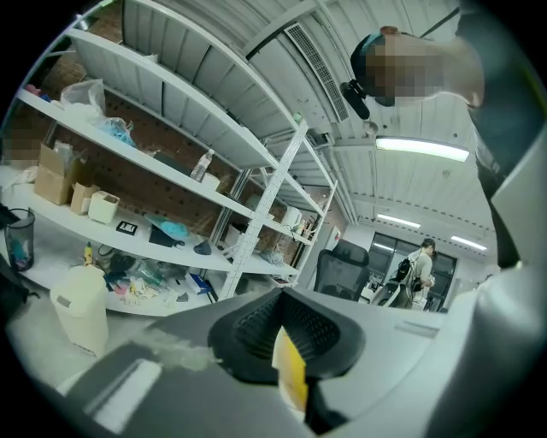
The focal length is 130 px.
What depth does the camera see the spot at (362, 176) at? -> roughly 2.46 metres
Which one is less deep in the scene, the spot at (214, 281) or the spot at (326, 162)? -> the spot at (214, 281)
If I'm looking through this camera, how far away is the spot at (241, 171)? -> roughly 1.31 metres
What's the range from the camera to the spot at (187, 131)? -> roughly 0.84 metres
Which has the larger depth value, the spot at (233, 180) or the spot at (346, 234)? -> the spot at (346, 234)
